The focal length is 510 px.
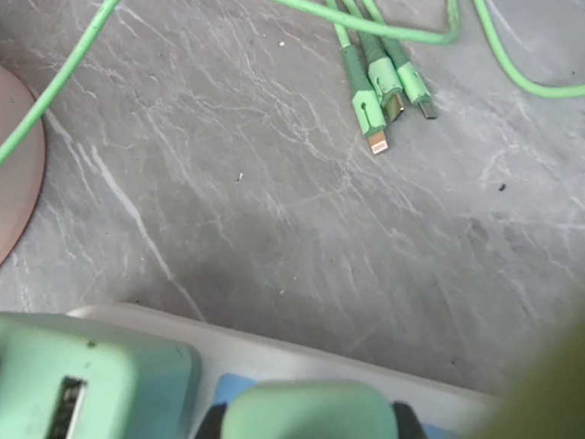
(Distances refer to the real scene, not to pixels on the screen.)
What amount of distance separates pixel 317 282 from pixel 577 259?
0.083 metres

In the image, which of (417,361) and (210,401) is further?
(417,361)

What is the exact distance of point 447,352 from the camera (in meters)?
0.163

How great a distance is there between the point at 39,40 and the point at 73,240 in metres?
0.084

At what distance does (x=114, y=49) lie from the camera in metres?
0.203

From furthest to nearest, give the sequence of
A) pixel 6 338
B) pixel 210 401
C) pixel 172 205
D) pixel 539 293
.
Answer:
pixel 172 205
pixel 539 293
pixel 210 401
pixel 6 338

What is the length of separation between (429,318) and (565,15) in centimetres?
11.7

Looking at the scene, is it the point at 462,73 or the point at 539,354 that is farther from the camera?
the point at 462,73

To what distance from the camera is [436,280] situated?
0.167 metres

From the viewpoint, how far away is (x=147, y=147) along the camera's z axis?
192 millimetres

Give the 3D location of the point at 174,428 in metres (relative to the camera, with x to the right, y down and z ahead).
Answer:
(-0.027, 0.043, 0.126)

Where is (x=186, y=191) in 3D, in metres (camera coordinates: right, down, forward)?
(-0.038, -0.011, 0.186)

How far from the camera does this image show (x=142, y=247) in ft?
0.602

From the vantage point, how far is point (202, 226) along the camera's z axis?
182mm

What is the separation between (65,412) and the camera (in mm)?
100

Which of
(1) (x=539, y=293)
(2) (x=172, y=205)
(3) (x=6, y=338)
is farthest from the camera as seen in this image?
(2) (x=172, y=205)

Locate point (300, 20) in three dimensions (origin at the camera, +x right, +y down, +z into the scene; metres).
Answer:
(0.003, -0.075, 0.195)

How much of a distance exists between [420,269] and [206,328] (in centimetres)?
7.0

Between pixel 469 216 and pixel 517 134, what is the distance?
0.033m

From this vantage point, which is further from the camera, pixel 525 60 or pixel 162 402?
pixel 525 60

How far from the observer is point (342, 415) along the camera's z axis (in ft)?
0.258

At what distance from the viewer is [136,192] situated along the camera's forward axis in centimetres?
18.8

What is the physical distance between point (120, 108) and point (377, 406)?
156 mm
